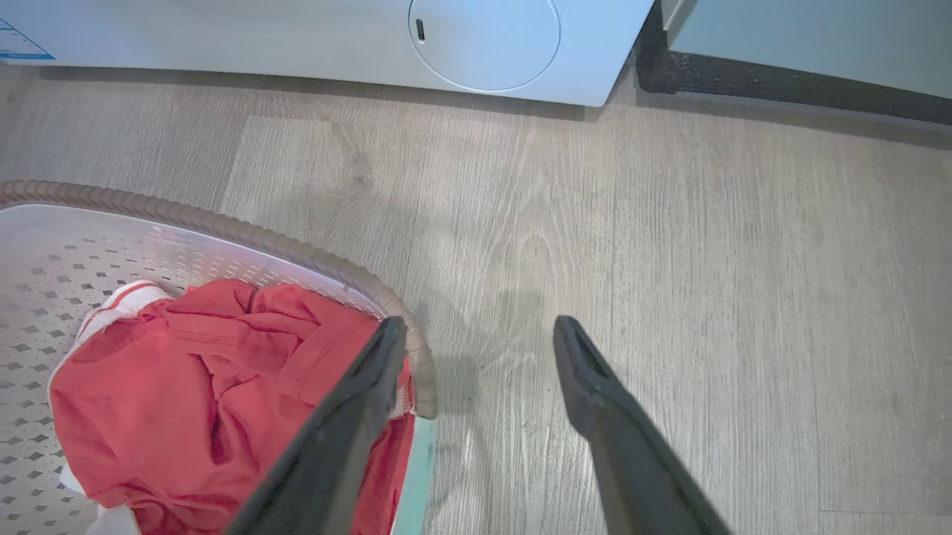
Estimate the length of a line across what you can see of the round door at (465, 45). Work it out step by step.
Real span ≈ 10.6 cm
Opposite edges: (414, 45), (558, 45)
Span in the image = 558 - 414 = 144 px
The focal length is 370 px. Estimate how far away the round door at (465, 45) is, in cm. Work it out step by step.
Depth = focal length · real span / span in the image = 370 · 10.6 / 144 = 27.2 cm
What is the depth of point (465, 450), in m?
0.288
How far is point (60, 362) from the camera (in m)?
0.230
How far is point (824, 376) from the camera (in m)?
0.300
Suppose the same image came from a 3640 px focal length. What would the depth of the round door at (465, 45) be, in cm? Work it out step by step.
Depth = focal length · real span / span in the image = 3640 · 10.6 / 144 = 267.9 cm
